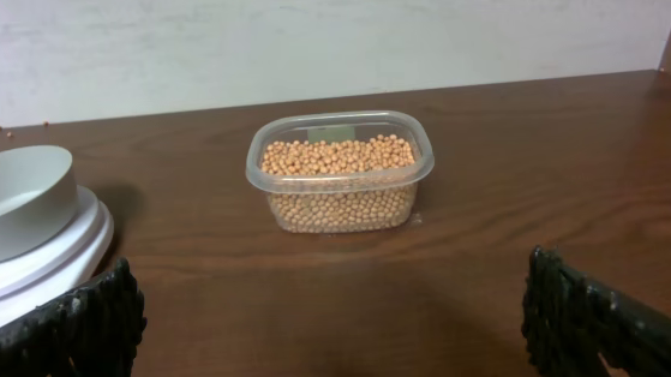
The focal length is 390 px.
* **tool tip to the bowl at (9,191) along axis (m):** 0.24
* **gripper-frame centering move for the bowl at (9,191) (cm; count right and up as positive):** (-29, -11)
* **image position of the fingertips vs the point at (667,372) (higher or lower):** higher
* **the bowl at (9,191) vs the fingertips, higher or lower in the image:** higher
